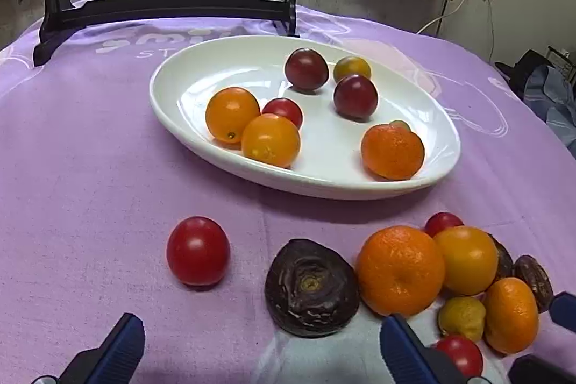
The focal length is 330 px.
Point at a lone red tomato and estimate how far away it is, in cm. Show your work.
Pixel: (197, 251)
Edges: (198, 216), (198, 289)
Size in pixels = 289 − 216 = 73 px
True size ≈ 3.4 cm
Depth = focal length × true size ÷ size in pixels = 330 × 3.4 ÷ 73 = 15.4 cm
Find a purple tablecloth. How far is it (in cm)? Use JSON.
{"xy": [25, 210], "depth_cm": 17.4}
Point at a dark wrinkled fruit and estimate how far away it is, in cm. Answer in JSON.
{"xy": [312, 288], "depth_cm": 14.7}
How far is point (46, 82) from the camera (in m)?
0.278
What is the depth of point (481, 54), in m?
0.967
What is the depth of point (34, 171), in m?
0.196
